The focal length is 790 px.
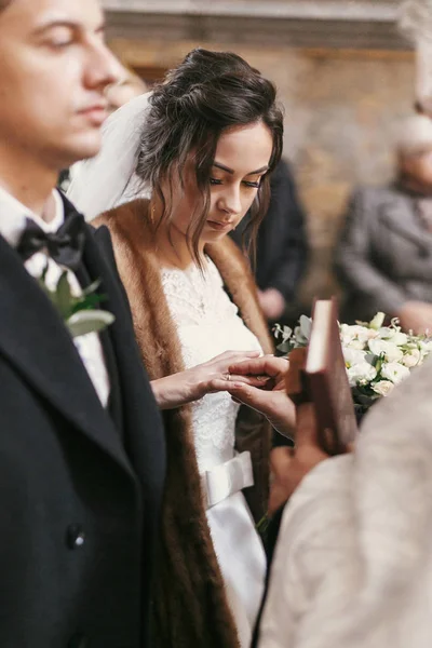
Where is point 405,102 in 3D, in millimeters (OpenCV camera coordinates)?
(681, -797, 2855)

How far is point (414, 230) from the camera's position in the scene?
2.93 m

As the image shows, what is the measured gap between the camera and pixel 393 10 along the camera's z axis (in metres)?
2.37

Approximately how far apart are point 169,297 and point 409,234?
5.84 ft

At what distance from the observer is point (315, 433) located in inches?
39.8

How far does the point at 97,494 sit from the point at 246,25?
1565 mm

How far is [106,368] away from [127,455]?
4.5 inches

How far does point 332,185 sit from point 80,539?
229 centimetres

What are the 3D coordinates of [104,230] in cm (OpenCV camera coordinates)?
(-16, -14, 117)

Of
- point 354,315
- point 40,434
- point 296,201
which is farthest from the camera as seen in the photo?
point 354,315

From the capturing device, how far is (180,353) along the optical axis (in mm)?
1298

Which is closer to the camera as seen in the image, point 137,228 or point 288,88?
point 137,228

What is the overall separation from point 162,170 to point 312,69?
140 centimetres

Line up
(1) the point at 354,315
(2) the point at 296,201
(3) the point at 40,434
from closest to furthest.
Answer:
(3) the point at 40,434
(2) the point at 296,201
(1) the point at 354,315

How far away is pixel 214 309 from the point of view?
4.68 ft

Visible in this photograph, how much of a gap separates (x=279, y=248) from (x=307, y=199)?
80 centimetres

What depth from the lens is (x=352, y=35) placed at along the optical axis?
2469 millimetres

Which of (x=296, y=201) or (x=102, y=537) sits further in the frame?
(x=296, y=201)

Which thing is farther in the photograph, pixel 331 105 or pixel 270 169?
pixel 331 105

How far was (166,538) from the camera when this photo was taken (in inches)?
50.3

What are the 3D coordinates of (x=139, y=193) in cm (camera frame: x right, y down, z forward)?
(-13, -22, 132)

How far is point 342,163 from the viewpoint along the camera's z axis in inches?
121

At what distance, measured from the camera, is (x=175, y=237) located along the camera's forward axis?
1.35 m
